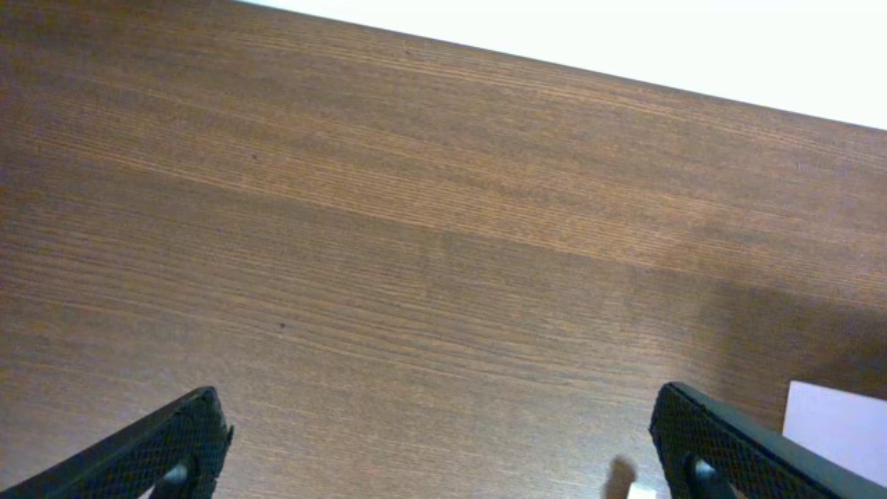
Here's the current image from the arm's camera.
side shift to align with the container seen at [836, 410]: Right 26.4 centimeters
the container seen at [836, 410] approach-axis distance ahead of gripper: 15.2 centimeters
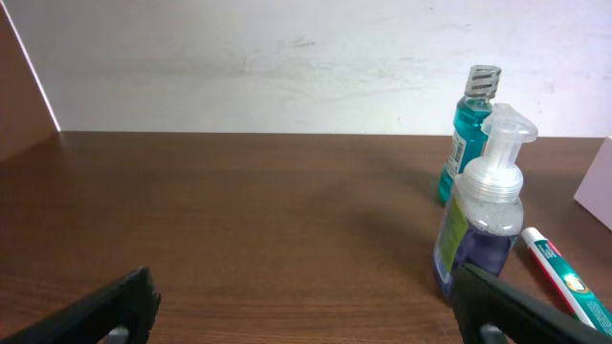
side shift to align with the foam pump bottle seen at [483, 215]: Right 13.4 centimeters
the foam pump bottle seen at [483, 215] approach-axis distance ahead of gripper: 12.5 centimeters
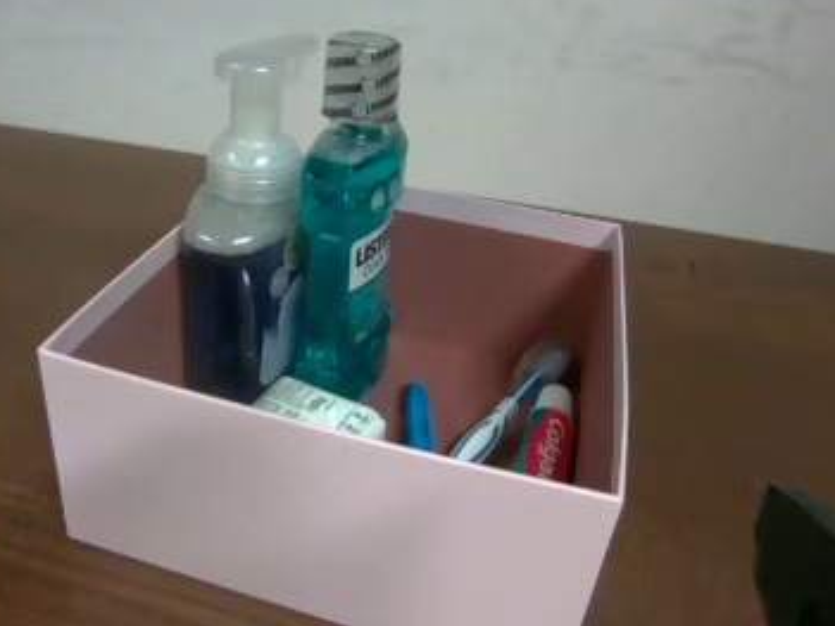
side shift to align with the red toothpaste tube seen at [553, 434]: Right 9.3 centimeters
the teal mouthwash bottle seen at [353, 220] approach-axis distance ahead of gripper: 23.1 centimeters
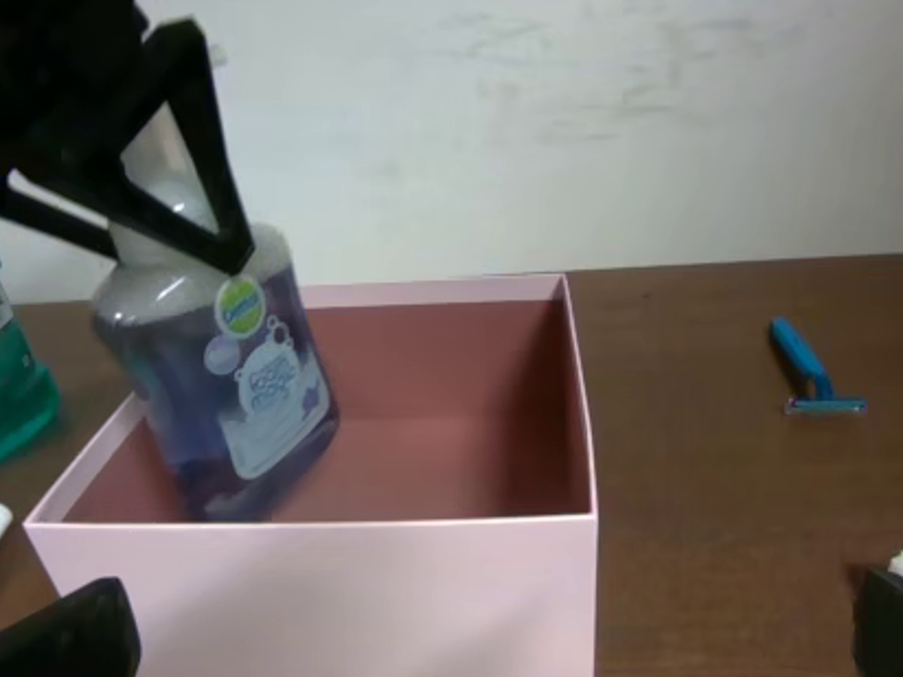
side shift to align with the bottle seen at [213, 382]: Left 10.1 centimeters
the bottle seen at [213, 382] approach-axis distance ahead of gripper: 16.9 centimeters
